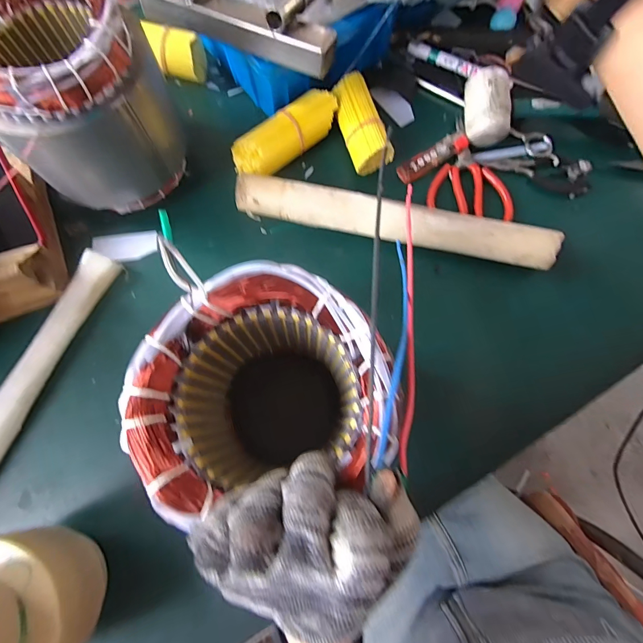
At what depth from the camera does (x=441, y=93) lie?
441 mm

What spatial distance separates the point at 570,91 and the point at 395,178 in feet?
0.588

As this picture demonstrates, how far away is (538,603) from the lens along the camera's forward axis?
0.386 metres

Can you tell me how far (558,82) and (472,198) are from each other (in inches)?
5.19

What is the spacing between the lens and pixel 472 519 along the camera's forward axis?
0.471m

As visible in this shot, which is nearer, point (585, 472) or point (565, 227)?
point (565, 227)

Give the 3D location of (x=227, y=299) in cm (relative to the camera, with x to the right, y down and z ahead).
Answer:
(-5.3, -1.3, 20.1)

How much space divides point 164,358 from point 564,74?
1.178ft

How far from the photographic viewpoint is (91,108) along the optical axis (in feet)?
0.940

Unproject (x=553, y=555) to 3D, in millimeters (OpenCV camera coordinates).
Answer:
(297, 300, 453)

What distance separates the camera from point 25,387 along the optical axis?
332 mm

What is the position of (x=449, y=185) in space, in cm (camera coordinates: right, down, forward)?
(15.2, -16.3, 42.3)

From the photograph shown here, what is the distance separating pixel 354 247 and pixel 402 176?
11.2 cm

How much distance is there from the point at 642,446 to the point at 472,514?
0.912 m

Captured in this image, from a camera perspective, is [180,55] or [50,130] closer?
[50,130]

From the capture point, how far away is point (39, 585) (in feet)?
0.748

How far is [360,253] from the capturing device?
1.261 ft

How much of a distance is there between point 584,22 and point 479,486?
510mm

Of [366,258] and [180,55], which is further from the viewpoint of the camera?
[180,55]

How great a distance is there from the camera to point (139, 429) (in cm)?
17.4

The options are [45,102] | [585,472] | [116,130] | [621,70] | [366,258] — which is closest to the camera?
[621,70]

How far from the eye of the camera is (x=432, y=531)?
1.501 ft

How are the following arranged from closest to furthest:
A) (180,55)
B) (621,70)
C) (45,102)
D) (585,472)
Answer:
(621,70), (45,102), (180,55), (585,472)
